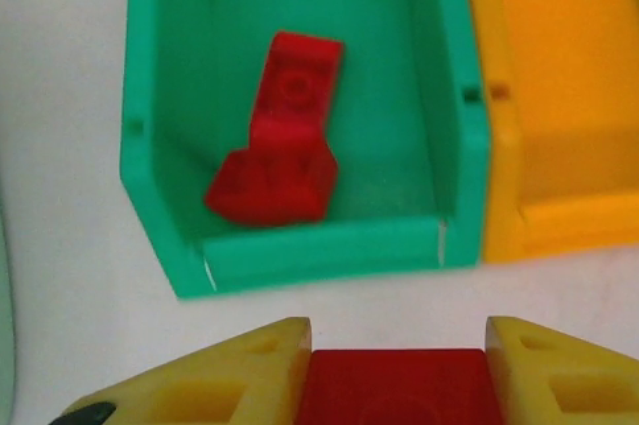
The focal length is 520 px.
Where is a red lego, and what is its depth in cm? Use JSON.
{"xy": [402, 409], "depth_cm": 7.9}
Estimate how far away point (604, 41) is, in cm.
26.6
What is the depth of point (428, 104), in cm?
23.2
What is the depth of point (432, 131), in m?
0.23
